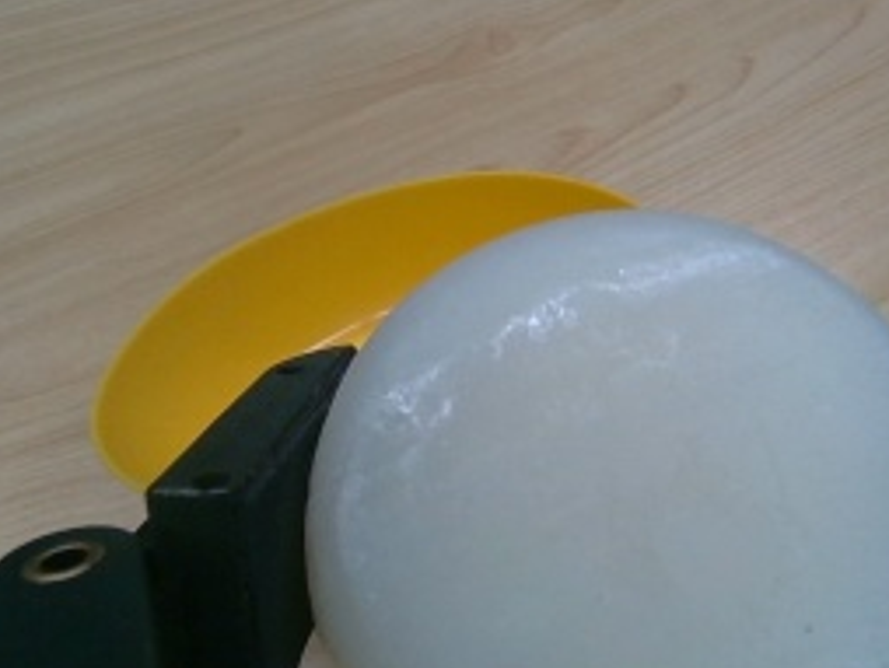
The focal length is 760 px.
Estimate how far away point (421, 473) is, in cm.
7.1
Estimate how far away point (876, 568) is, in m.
0.067
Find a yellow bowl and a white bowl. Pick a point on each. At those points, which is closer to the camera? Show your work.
Yellow bowl: pixel (281, 309), depth ≈ 18.1 cm
White bowl: pixel (649, 501), depth ≈ 6.8 cm
Compare the depths: 6.8 < 18.1
Closer: white bowl
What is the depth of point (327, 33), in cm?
29.8
